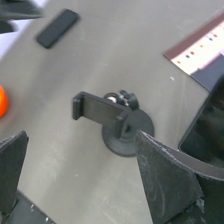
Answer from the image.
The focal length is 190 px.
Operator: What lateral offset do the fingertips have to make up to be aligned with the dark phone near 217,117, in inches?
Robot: 7.4in right, approximately.
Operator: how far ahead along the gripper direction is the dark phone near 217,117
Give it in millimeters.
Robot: Approx. 80mm.
